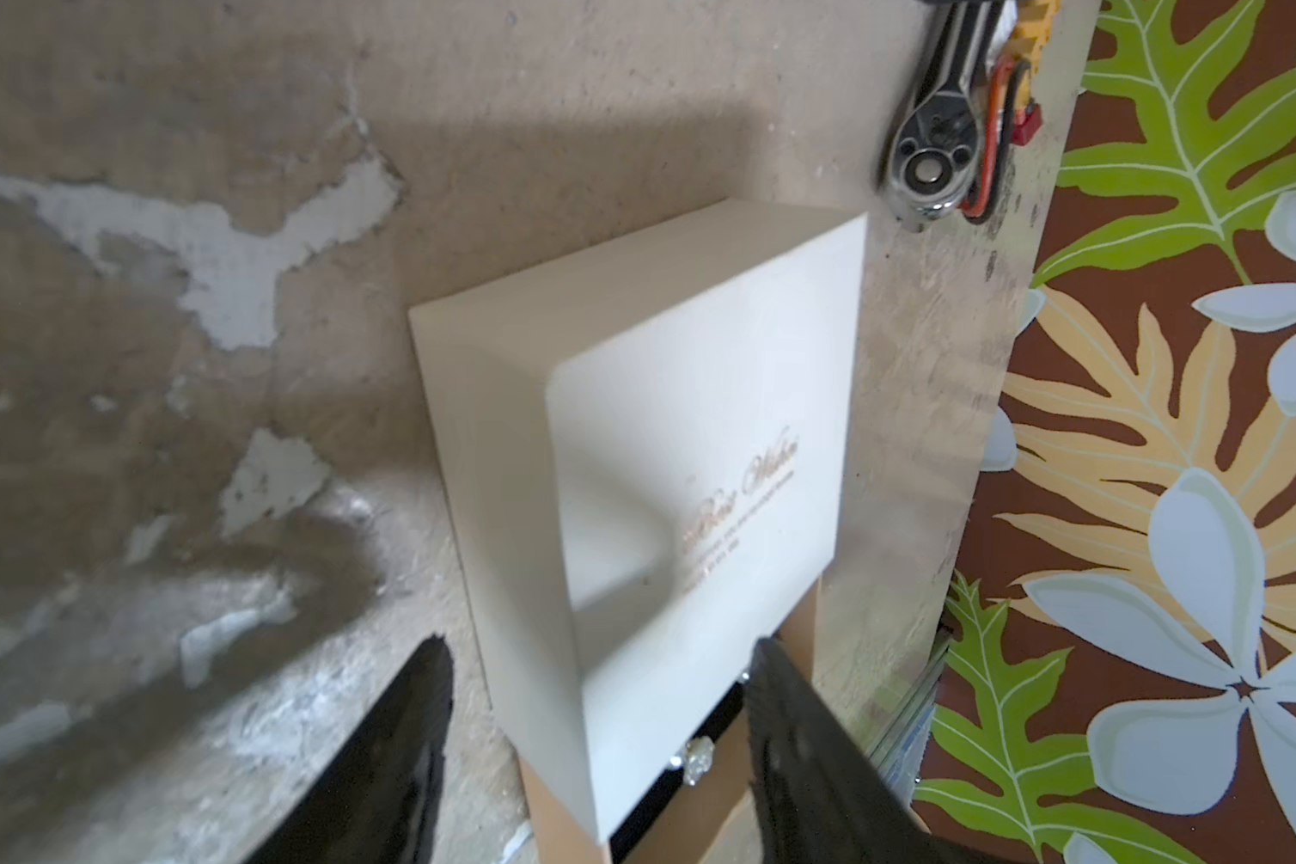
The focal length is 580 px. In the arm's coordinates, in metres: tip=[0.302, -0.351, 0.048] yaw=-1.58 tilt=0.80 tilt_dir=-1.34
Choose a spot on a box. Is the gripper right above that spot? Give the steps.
Box: at (638, 376)
Where the gripper would land: (606, 675)
Offset right in the picture ≈ 0.006 m
Offset up in the picture ≈ 0.048 m
Picture right, in the arm's axes = (cos(yaw), sin(yaw)) = (cos(-1.58), sin(-1.58)) = (-0.009, -1.000)
Picture up, in the arm's axes = (-sin(yaw), cos(yaw)) = (1.000, -0.009)
Move = offset right × picture right + offset up × picture up = 0.006 × (-0.009, -1.000) + 0.048 × (1.000, -0.009) = (0.048, -0.006) m
Goal = tip + move = (0.302, -0.351) + (0.048, -0.006) = (0.350, -0.357) m
Length of the move = √(0.048² + (-0.006)²) = 0.048 m
Lined up (within 0.02 m)? 0.048 ≥ 0.02, so no
